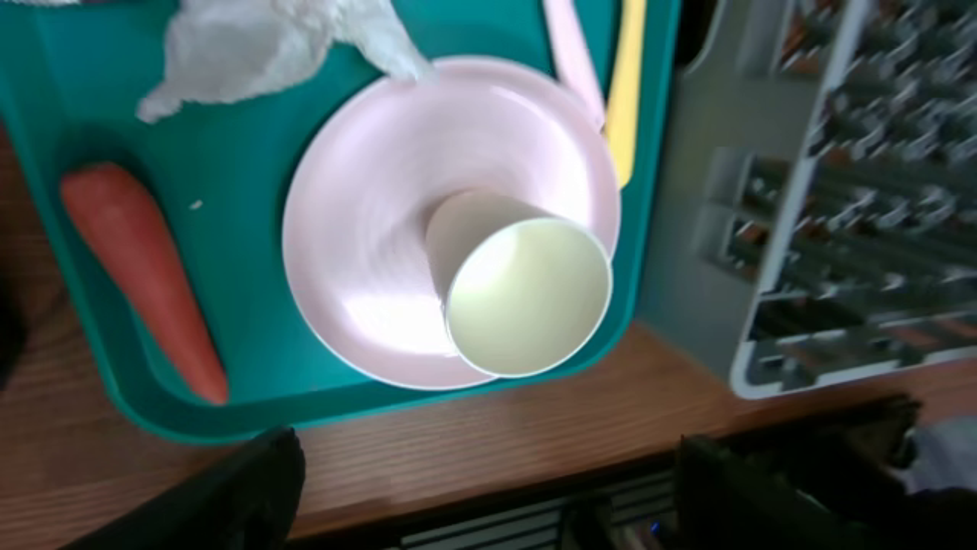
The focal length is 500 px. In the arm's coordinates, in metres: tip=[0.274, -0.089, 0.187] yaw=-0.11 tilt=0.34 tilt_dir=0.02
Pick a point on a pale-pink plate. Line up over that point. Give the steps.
Pale-pink plate: at (483, 129)
Where the gripper would land: (368, 202)
Offset right in the picture ≈ 0.061 m
Offset up in the picture ≈ 0.036 m
Picture right, in the arm's axes = (cos(yaw), sin(yaw)) = (cos(-0.11), sin(-0.11)) = (0.994, -0.110)
Picture up, in the arm's axes = (-sin(yaw), cos(yaw)) = (0.110, 0.994)
Move = offset right × picture right + offset up × picture up = 0.061 × (0.994, -0.110) + 0.036 × (0.110, 0.994) = (0.065, 0.029) m
Goal = tip + move = (0.274, -0.089) + (0.065, 0.029) = (0.339, -0.060) m
Distance to move = √(0.065² + 0.029²) = 0.071 m
Lined up before the move (within 0.02 m)? 0.071 ≥ 0.02, so no
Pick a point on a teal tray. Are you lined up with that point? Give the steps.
Teal tray: at (216, 158)
Where the gripper would land: (368, 202)
Offset right in the picture ≈ -0.067 m
Offset up in the picture ≈ 0.027 m
Picture right, in the arm's axes = (cos(yaw), sin(yaw)) = (cos(-0.11), sin(-0.11)) = (0.994, -0.110)
Picture up, in the arm's axes = (-sin(yaw), cos(yaw)) = (0.110, 0.994)
Move = offset right × picture right + offset up × picture up = -0.067 × (0.994, -0.110) + 0.027 × (0.110, 0.994) = (-0.064, 0.034) m
Goal = tip + move = (0.274, -0.089) + (-0.064, 0.034) = (0.210, -0.055) m
Distance to move = √((-0.064)² + 0.034²) = 0.072 m
Lined up (within 0.02 m)? 0.072 ≥ 0.02, so no
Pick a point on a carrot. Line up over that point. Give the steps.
Carrot: at (110, 205)
Where the gripper would land: (368, 202)
Offset right in the picture ≈ -0.105 m
Offset up in the picture ≈ 0.015 m
Picture right, in the arm's axes = (cos(yaw), sin(yaw)) = (cos(-0.11), sin(-0.11)) = (0.994, -0.110)
Picture up, in the arm's axes = (-sin(yaw), cos(yaw)) = (0.110, 0.994)
Move = offset right × picture right + offset up × picture up = -0.105 × (0.994, -0.110) + 0.015 × (0.110, 0.994) = (-0.103, 0.026) m
Goal = tip + move = (0.274, -0.089) + (-0.103, 0.026) = (0.171, -0.063) m
Distance to move = √((-0.103)² + 0.026²) = 0.106 m
Lined up before the move (within 0.02 m)? 0.106 ≥ 0.02, so no
